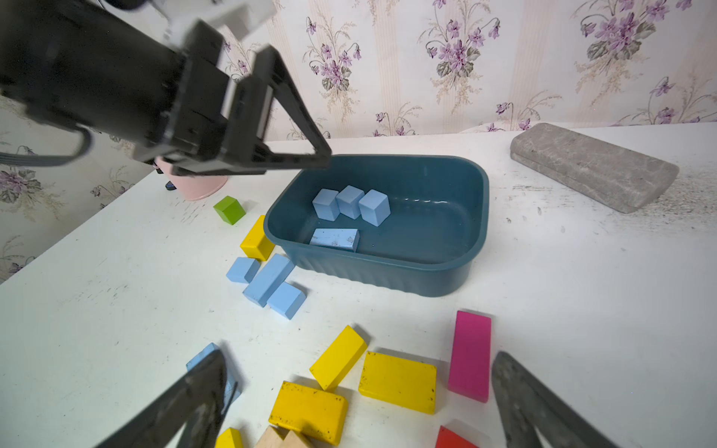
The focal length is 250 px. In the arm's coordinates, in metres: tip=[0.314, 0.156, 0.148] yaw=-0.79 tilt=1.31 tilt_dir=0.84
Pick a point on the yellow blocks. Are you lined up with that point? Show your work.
Yellow blocks: at (397, 382)
Where the gripper would land if lowered vertically: (402, 443)
Error right in the image ≈ 0.001 m
Error up in the image ≈ 0.034 m
Image right, in the arm's axes = (cos(yaw), sin(yaw)) = (cos(-0.79), sin(-0.79)) = (0.704, -0.710)
Image up, in the arm's axes = (-sin(yaw), cos(yaw)) = (0.710, 0.704)
Move = error right · image right + error up · image up = 0.001 · (0.704, -0.710) + 0.034 · (0.710, 0.704) = (0.025, 0.023) m
Target = tip + move = (0.314, 0.156) + (0.025, 0.023) = (0.339, 0.179) m
Length of the move = √(0.025² + 0.023²) = 0.034 m
Lined up (within 0.02 m)? 0.034 ≥ 0.02, so no
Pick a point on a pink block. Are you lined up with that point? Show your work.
Pink block: at (469, 354)
Where the gripper would land if lowered vertically: (402, 443)
Error right in the image ≈ 0.063 m
Error up in the image ≈ 0.050 m
Image right, in the arm's axes = (cos(yaw), sin(yaw)) = (cos(-0.79), sin(-0.79)) = (0.704, -0.710)
Image up, in the arm's axes = (-sin(yaw), cos(yaw)) = (0.710, 0.704)
Move = error right · image right + error up · image up = 0.063 · (0.704, -0.710) + 0.050 · (0.710, 0.704) = (0.080, -0.010) m
Target = tip + move = (0.314, 0.156) + (0.080, -0.010) = (0.394, 0.146) m
Length of the move = √(0.080² + (-0.010)²) = 0.081 m
Lined up (within 0.02 m)? 0.081 ≥ 0.02, so no
